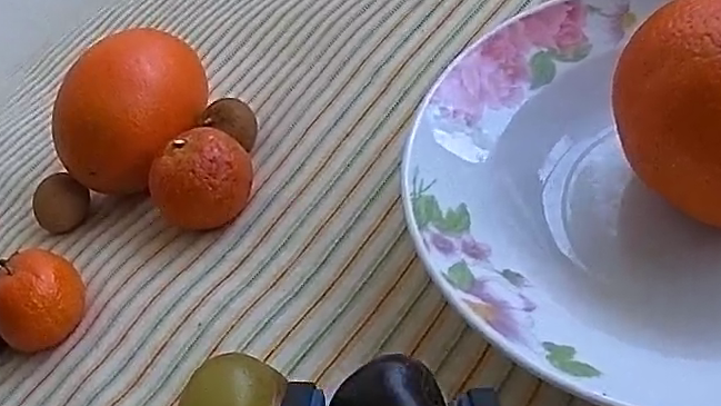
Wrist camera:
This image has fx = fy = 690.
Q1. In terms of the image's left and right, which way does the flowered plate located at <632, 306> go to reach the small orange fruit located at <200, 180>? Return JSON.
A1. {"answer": "left"}

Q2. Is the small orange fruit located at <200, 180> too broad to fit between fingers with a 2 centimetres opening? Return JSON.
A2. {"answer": true}

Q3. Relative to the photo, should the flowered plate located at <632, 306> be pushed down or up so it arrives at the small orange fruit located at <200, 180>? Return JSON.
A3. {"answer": "up"}

